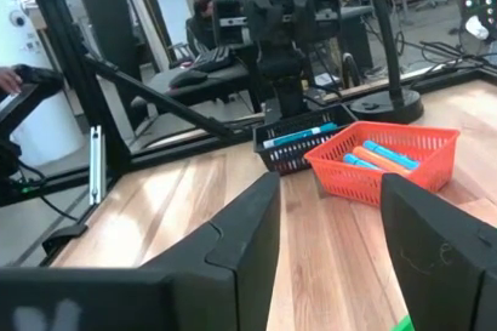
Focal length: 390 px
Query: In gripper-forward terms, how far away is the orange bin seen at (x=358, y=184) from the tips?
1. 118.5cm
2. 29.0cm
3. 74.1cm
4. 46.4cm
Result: 2
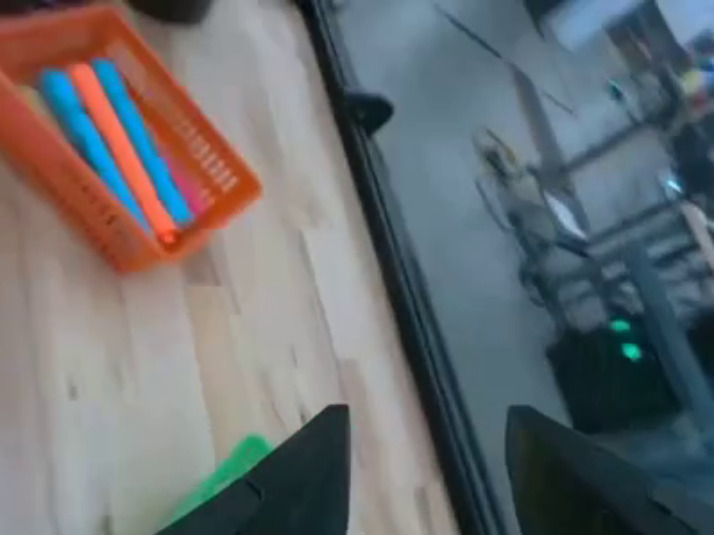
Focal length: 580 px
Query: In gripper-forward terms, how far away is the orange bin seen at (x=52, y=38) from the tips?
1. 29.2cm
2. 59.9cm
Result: 1
